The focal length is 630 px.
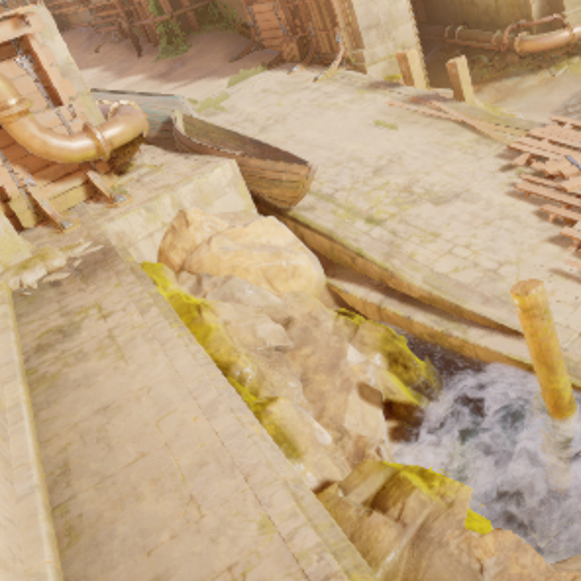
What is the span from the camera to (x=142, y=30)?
25504mm

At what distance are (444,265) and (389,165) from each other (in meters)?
4.02

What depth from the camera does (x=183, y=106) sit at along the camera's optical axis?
54.1ft

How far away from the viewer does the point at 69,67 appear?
1320cm

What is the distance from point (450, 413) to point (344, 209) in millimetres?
5162

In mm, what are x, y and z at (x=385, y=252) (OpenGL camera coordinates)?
(1788, 678, -11337)

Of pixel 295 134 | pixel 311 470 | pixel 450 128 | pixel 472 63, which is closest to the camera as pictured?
pixel 311 470

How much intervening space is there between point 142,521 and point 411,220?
8469 millimetres

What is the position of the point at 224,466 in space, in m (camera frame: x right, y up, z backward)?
(-0.48, -1.41, -5.09)

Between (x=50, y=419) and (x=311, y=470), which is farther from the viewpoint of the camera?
(x=311, y=470)

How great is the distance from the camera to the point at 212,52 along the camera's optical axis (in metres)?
23.2

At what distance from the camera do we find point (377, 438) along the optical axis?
27.5 ft

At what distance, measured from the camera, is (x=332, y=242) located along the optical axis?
40.4ft

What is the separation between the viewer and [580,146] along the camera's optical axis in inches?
485

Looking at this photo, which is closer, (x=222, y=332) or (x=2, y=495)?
(x=2, y=495)

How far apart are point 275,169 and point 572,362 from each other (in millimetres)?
6995

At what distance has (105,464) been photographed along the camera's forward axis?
571 centimetres

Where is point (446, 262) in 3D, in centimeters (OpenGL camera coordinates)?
(277, 49, -1073)

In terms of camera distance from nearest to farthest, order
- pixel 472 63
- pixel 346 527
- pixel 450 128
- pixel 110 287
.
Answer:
pixel 346 527
pixel 110 287
pixel 450 128
pixel 472 63

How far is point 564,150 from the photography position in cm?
1234

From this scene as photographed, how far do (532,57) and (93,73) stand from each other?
1620cm

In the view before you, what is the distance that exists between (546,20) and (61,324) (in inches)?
699
